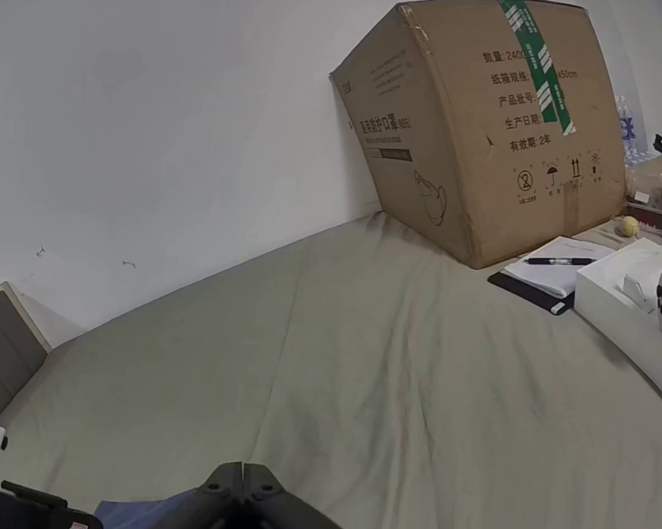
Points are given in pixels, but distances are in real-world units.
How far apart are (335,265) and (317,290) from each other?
0.12 metres

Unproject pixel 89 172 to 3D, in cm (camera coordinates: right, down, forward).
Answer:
(-81.3, -37.1, 94.4)

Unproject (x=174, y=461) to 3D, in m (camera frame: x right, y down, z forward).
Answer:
(-0.204, 0.270, 0.362)

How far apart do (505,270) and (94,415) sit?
0.87 m

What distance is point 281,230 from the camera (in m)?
1.16

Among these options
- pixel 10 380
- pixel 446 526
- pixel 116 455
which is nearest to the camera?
pixel 446 526

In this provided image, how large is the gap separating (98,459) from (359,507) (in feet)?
1.45

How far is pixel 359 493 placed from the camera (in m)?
0.28

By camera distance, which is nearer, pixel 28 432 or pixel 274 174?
pixel 28 432

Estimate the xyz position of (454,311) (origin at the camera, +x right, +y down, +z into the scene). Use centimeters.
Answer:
(20.3, 6.8, 52.8)

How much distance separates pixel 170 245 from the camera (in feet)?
3.58

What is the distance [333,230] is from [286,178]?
0.23 m

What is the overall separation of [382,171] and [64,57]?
1165 mm

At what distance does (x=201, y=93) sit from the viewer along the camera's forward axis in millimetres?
967

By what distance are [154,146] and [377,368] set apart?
1.00m

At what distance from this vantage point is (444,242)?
749mm

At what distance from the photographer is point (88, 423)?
1.597ft

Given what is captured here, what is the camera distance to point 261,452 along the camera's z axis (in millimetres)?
358

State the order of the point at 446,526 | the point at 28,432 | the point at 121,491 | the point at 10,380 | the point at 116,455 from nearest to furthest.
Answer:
the point at 446,526
the point at 121,491
the point at 116,455
the point at 28,432
the point at 10,380

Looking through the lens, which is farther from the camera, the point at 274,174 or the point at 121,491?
the point at 274,174

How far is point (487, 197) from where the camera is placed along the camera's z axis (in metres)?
0.59

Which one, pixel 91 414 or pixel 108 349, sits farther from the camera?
pixel 108 349

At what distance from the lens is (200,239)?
1110 millimetres
